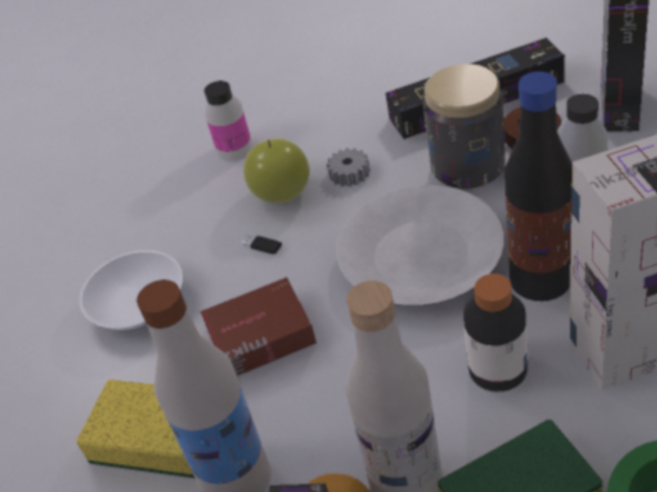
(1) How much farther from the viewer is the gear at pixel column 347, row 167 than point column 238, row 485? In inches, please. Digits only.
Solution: 10.9
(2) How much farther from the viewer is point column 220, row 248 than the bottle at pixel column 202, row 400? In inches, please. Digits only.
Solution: 12.7
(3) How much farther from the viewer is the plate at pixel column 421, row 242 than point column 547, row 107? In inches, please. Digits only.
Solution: 8.5
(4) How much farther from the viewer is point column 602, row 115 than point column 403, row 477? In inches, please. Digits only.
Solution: 13.7
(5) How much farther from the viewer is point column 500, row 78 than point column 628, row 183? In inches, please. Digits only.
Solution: 15.9
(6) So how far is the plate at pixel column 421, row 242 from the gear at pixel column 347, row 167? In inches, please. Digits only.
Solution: 5.4
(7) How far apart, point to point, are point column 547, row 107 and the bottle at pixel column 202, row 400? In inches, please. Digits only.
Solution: 13.8
